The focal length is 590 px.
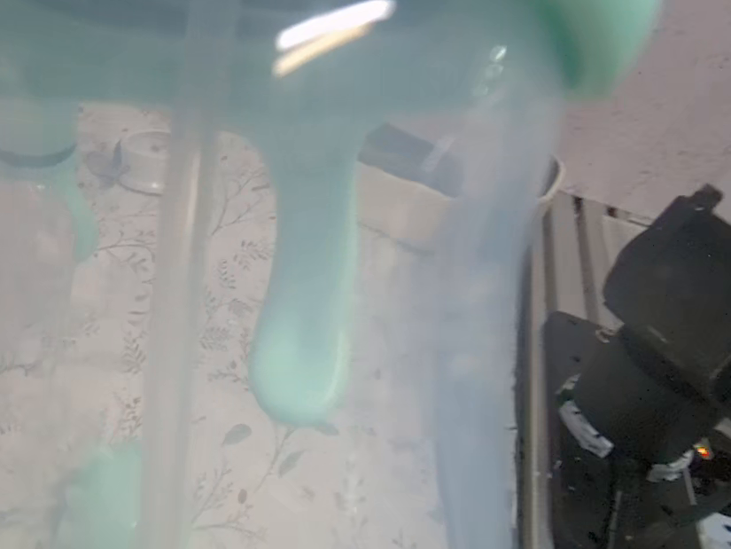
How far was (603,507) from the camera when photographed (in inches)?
15.94

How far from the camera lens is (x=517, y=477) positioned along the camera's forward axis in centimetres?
41.5

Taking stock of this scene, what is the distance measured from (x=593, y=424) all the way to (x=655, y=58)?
0.348m

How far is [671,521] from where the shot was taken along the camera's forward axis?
384 millimetres

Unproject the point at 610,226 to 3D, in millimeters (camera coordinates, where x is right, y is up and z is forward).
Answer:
(210, 41, 680)

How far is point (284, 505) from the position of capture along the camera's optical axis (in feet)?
1.042

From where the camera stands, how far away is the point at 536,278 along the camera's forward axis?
573 mm

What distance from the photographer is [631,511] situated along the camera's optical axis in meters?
0.401

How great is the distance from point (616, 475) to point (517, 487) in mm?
52

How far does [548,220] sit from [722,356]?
30.7 centimetres

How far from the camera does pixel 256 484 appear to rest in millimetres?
316

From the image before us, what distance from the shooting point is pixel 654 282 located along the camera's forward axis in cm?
37.5

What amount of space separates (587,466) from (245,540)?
0.721 ft

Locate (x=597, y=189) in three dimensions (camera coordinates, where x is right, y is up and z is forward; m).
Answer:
(0.207, 0.078, 0.707)
